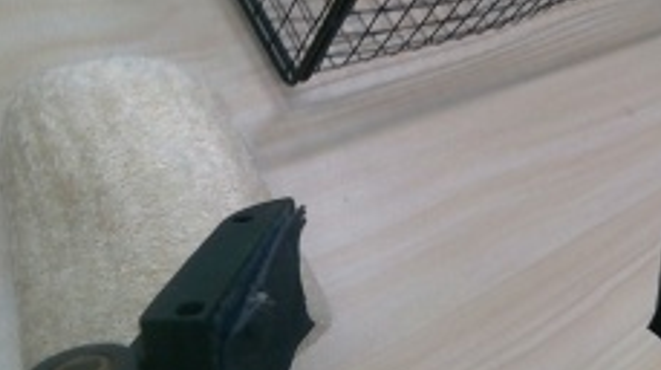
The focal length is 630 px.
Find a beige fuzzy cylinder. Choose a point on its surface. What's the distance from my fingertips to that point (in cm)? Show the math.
Where the fingertips would meet: at (475, 244), depth ≈ 11.4 cm
Beige fuzzy cylinder: at (125, 171), depth ≈ 13.2 cm
Forward = object depth - fingertip depth = 13.2 - 11.4 = 1.8 cm
Right of the fingertips ≈ -7.2 cm
Down from the fingertips ≈ -1.4 cm
Distance = √(forward² + right² + down²) = √(1.8² + (-7.2)² + (-1.4)²) = 7.6 cm
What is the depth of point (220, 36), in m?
0.230
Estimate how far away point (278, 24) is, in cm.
24.2
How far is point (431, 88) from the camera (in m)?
0.268
